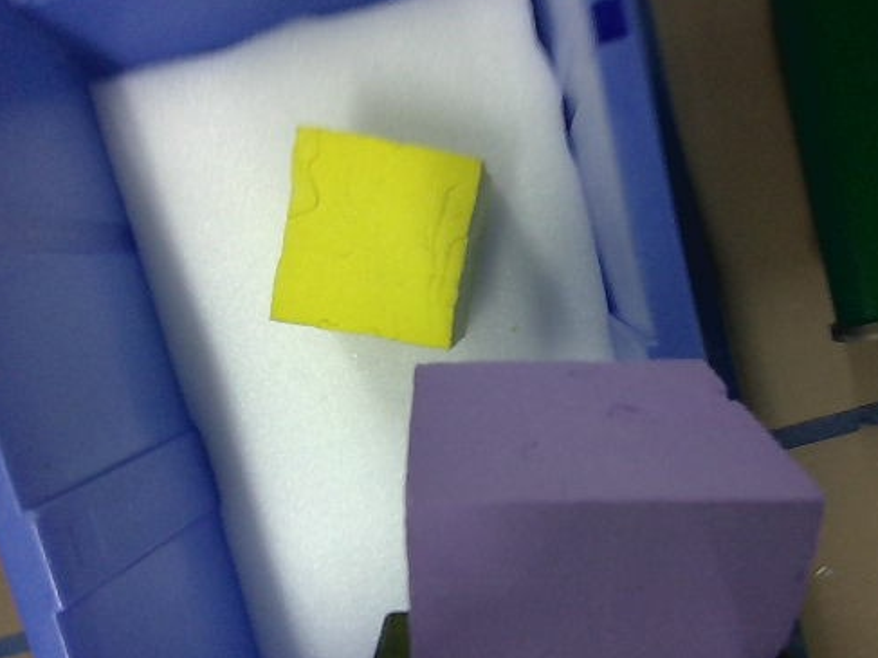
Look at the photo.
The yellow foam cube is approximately 5.6 cm in width.
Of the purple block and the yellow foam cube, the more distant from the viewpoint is the yellow foam cube.
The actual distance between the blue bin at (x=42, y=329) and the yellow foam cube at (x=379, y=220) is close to 11.0 cm.
